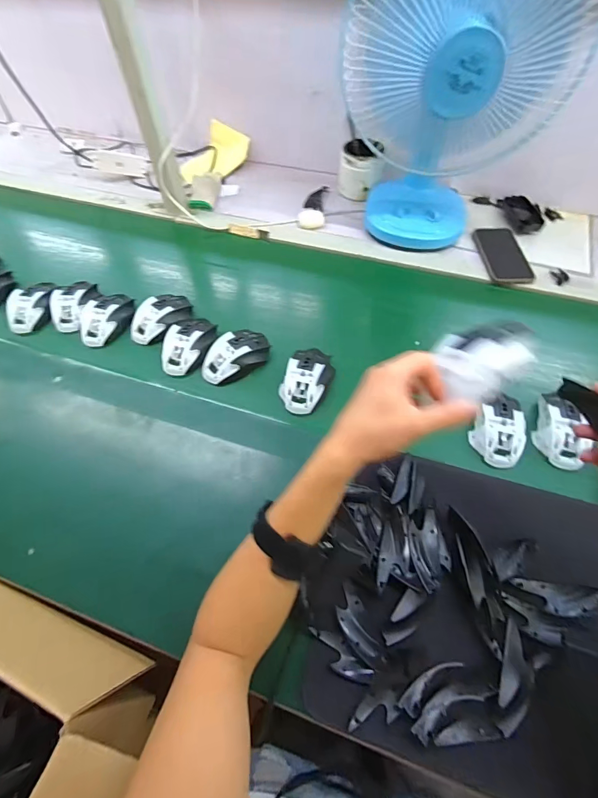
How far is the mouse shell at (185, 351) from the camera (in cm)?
61.2
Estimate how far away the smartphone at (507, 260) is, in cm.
72.3
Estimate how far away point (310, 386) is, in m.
0.548
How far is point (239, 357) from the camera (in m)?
0.581
